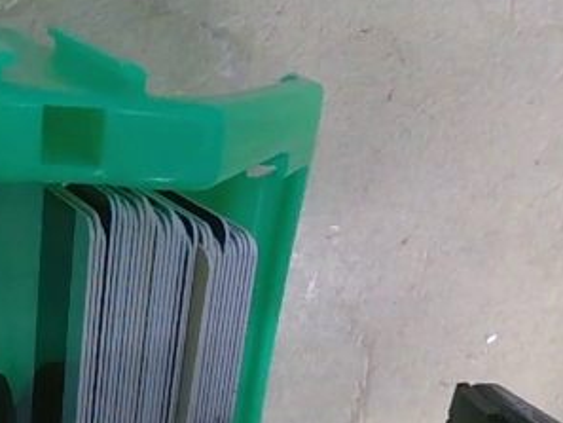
Operator: Compute the depth of the point at 330,353 in camera coordinates. I need it in inches.
Robot: 8.4
Operator: Which object has the greater depth, the point at 33,376 or the point at 156,33?
Robot: point at 156,33
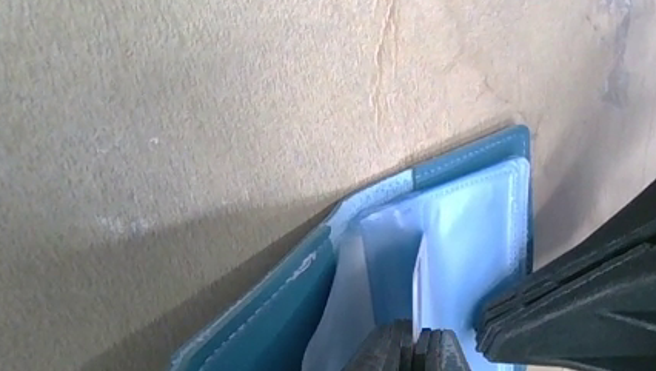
Operator: Compute the depth of the point at 288,287 in camera coordinates. I need it in inches.
Robot: 6.2
Operator: Which object has the greater depth, the point at 17,351 or the point at 536,310?
Robot: point at 536,310
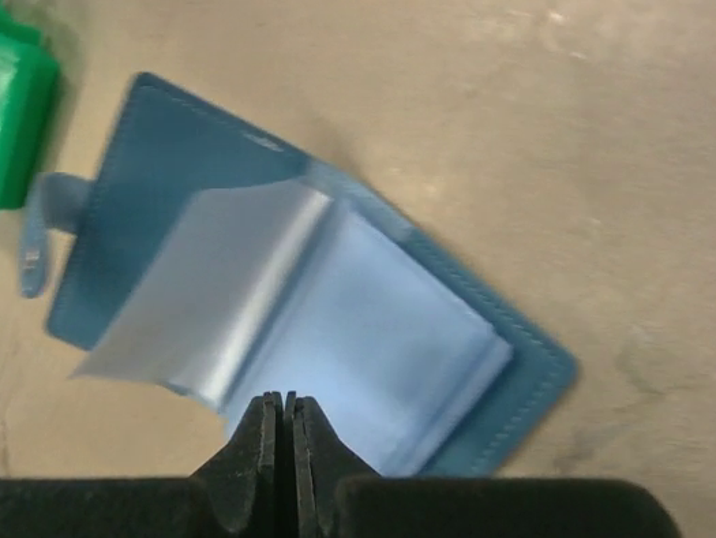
Operator: Compute the depth of the point at 599,63 in camera coordinates. I need it in inches.
Robot: 5.8
Operator: Which object has the greater depth, the point at 678,296 or the point at 493,335?
Robot: point at 493,335
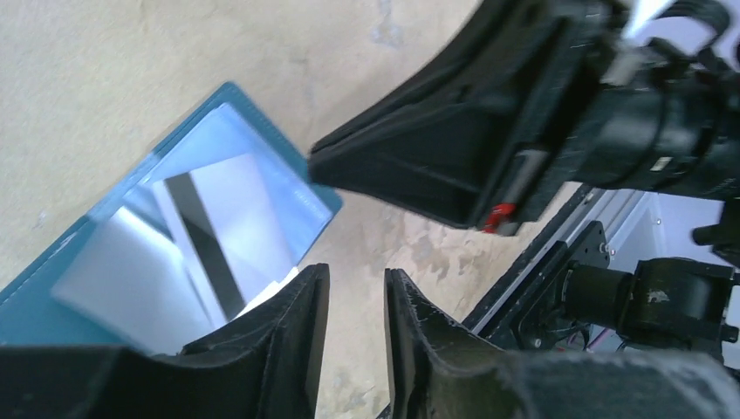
Operator: Compute the depth of the point at 245,240 in camera coordinates. I need it in inches.
Robot: 8.7
Operator: Which object has the greater depth, the point at 45,274 or the point at 415,352?
Robot: point at 45,274
